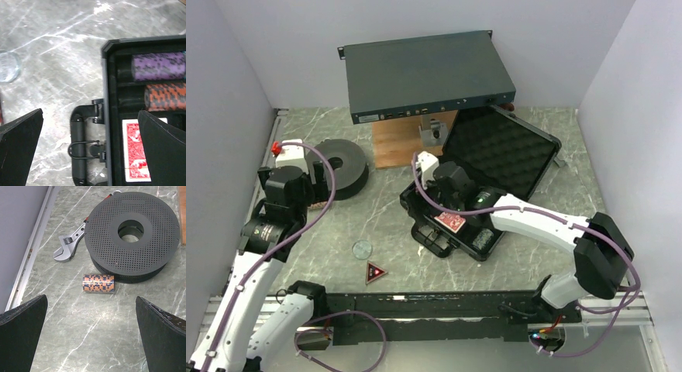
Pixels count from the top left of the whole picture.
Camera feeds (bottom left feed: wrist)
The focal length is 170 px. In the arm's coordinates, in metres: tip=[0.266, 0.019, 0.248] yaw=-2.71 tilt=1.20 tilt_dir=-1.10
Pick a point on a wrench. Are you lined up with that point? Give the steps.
Wrench: pixel (69, 240)
Going straight down, the gripper lands at: (104, 320)
Offset right in the picture ≈ -0.087 m
Offset up in the picture ≈ 0.195 m
Picture right, in the arm's axes = (cos(yaw), sin(yaw)) = (cos(-2.71), sin(-2.71)) = (-0.908, -0.418)
Picture up, in the arm's axes = (-sin(yaw), cos(yaw)) = (0.418, -0.908)
Move = offset right · picture right + offset up · picture up = -0.087 · (-0.908, -0.418) + 0.195 · (0.418, -0.908) = (0.161, -0.141) m
New position = tip + move = (0.266, 0.019) + (0.161, -0.141) = (0.427, -0.122) m
Distance to move = √(0.161² + (-0.141)²) = 0.214 m
Lined up (within 0.02 m)? 0.214 ≥ 0.02, so no
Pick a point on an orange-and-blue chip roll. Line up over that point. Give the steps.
Orange-and-blue chip roll: pixel (99, 283)
Going straight down, the gripper lands at: (104, 320)
Offset right in the picture ≈ -0.010 m
Offset up in the picture ≈ 0.075 m
Picture right, in the arm's axes = (cos(yaw), sin(yaw)) = (cos(-2.71), sin(-2.71)) = (-0.908, -0.418)
Picture up, in the arm's axes = (-sin(yaw), cos(yaw)) = (0.418, -0.908)
Move = offset right · picture right + offset up · picture up = -0.010 · (-0.908, -0.418) + 0.075 · (0.418, -0.908) = (0.040, -0.064) m
New position = tip + move = (0.266, 0.019) + (0.040, -0.064) = (0.306, -0.045) m
Distance to move = √(0.040² + (-0.064)²) = 0.075 m
Lined up before moving (within 0.02 m)? 0.075 ≥ 0.02, so no
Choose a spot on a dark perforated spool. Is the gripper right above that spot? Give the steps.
Dark perforated spool: pixel (132, 234)
Going straight down, the gripper lands at: (104, 320)
Offset right in the picture ≈ 0.070 m
Offset up in the picture ≈ 0.207 m
Picture right, in the arm's axes = (cos(yaw), sin(yaw)) = (cos(-2.71), sin(-2.71)) = (-0.908, -0.418)
Picture up, in the arm's axes = (-sin(yaw), cos(yaw)) = (0.418, -0.908)
Move = offset right · picture right + offset up · picture up = 0.070 · (-0.908, -0.418) + 0.207 · (0.418, -0.908) = (0.023, -0.217) m
New position = tip + move = (0.266, 0.019) + (0.023, -0.217) = (0.289, -0.198) m
Distance to move = √(0.023² + (-0.217)²) = 0.218 m
Lined up (within 0.02 m)? 0.218 ≥ 0.02, so no
